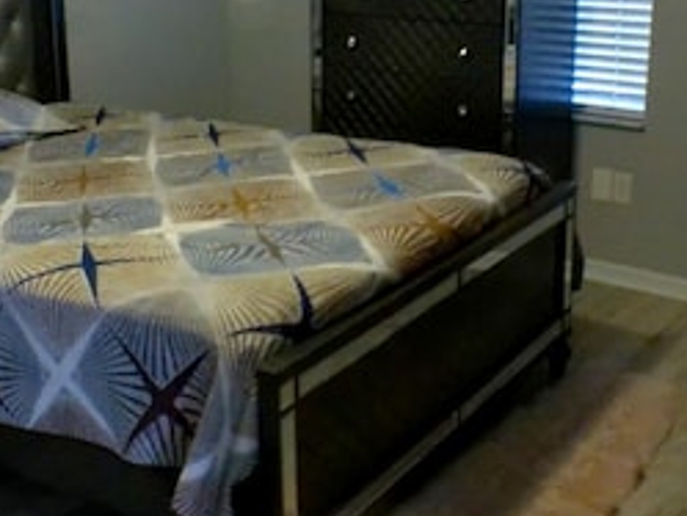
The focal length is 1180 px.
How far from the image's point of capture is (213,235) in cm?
276

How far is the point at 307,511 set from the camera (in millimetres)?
2404

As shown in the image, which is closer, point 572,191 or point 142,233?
point 142,233

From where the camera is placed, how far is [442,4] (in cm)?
411

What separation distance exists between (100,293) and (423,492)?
102 cm

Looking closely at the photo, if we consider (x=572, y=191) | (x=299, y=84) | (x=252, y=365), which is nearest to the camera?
(x=252, y=365)

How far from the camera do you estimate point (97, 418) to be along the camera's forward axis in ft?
7.88

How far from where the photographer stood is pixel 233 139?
12.2ft

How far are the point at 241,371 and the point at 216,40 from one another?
3.14 metres

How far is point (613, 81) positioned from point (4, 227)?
7.87 feet

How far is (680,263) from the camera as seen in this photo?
14.1 ft

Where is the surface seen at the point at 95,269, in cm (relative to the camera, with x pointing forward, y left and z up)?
(252, 54, -2)

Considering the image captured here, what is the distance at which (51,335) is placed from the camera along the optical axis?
2.43 meters

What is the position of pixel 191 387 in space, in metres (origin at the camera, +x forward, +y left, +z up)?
(2.28, 0.30, -0.25)

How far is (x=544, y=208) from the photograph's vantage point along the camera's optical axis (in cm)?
330

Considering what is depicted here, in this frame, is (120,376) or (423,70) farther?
(423,70)

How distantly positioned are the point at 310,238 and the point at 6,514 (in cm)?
100

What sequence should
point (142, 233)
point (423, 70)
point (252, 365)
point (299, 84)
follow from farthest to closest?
1. point (299, 84)
2. point (423, 70)
3. point (142, 233)
4. point (252, 365)

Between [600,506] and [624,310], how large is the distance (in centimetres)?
135

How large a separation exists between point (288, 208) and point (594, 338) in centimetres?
137

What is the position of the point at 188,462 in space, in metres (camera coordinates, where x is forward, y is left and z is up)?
(2.27, 0.30, -0.39)

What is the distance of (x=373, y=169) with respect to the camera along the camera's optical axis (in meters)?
3.36

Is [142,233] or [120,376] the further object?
[142,233]
